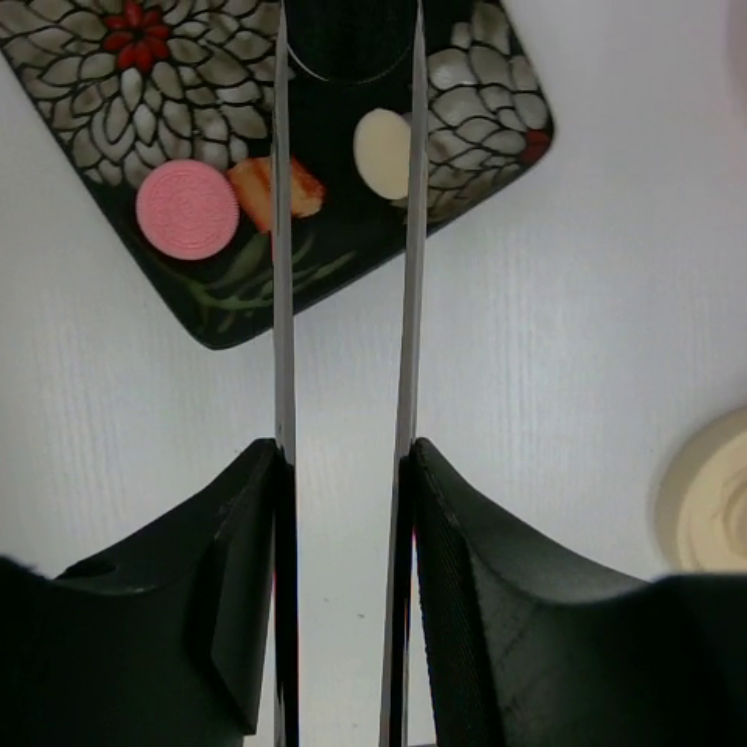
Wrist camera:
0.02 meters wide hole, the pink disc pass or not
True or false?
False.
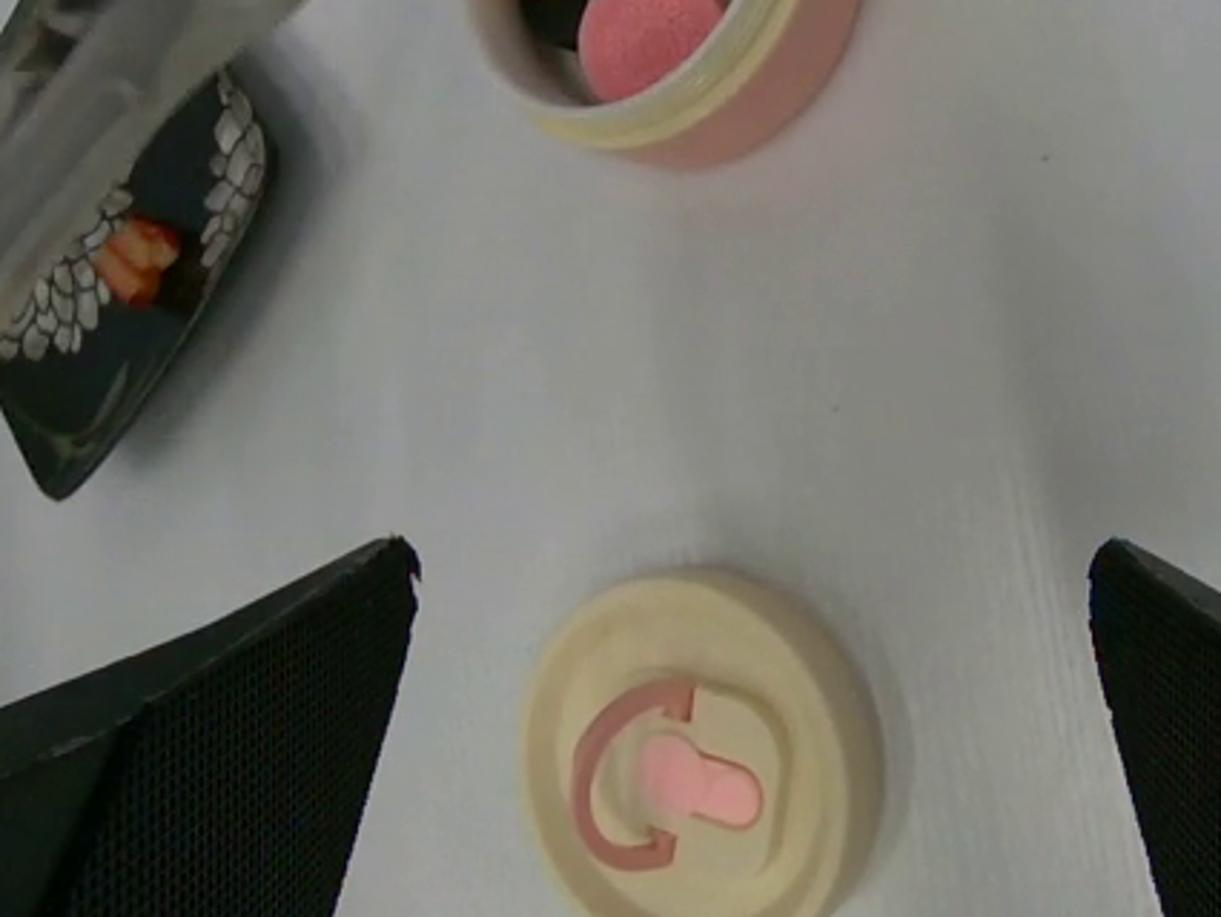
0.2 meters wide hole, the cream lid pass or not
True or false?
True.
